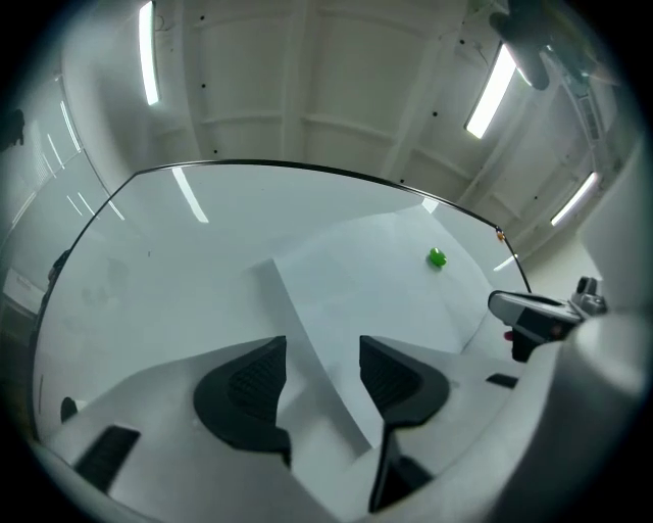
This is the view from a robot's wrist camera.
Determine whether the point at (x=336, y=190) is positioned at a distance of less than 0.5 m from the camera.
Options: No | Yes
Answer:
Yes
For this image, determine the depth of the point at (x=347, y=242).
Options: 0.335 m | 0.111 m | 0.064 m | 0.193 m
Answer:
0.193 m
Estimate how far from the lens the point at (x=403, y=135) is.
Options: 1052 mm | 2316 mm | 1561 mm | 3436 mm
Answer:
1561 mm
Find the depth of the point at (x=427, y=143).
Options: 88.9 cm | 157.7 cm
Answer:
157.7 cm
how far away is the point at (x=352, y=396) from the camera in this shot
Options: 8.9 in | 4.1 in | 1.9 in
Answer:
4.1 in
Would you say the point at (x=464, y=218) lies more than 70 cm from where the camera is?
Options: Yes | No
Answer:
No
